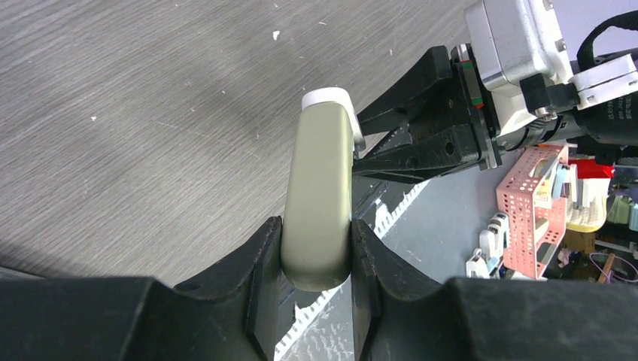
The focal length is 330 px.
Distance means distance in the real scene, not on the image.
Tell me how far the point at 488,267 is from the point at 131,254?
72.6cm

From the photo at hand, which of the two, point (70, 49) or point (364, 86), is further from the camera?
point (364, 86)

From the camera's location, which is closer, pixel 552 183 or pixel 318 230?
pixel 318 230

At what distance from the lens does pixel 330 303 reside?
0.460m

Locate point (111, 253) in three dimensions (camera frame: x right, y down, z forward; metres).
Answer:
(-0.174, 0.059, 0.271)

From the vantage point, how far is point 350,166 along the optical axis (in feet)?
0.517

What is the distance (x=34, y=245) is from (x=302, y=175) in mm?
227

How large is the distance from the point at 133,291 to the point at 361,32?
1.386 feet

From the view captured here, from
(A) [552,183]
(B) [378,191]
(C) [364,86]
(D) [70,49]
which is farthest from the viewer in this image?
(A) [552,183]

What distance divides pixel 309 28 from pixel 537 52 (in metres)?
0.268

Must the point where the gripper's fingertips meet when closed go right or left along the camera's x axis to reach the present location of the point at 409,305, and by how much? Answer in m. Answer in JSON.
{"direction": "right", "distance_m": 0.016}

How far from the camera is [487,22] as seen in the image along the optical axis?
0.473 feet

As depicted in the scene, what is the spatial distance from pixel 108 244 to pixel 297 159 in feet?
0.690

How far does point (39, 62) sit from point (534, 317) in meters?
0.300

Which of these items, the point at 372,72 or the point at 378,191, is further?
the point at 378,191

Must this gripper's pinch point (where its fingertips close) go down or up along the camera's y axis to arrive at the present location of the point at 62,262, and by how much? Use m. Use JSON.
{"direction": "down", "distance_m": 0.044}

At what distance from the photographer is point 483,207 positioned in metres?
0.734

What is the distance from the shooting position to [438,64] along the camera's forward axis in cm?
19.3

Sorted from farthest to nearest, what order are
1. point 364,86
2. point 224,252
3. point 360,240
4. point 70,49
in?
point 364,86, point 224,252, point 70,49, point 360,240

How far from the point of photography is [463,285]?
3.9 cm

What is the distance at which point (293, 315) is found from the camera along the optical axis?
41.6cm

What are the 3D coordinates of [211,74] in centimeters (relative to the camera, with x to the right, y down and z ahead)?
(-9.8, -9.9, 29.6)

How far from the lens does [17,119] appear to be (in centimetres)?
21.9

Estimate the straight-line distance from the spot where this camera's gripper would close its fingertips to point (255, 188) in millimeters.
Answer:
211

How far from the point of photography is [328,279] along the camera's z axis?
12.2 cm

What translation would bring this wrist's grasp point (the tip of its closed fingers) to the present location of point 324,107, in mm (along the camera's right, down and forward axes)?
(6, -58, 24)

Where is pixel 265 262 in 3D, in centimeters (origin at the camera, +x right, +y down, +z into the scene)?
(-1.7, 2.5, 10.3)
